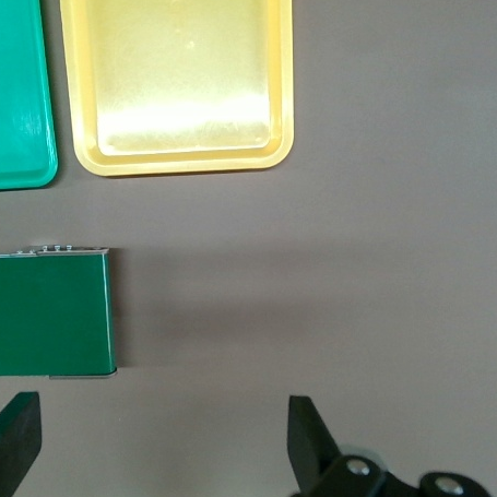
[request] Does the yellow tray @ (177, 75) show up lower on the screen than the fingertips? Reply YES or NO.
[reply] NO
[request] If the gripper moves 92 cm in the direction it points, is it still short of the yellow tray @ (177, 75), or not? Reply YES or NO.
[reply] NO
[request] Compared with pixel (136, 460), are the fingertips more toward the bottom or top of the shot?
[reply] top
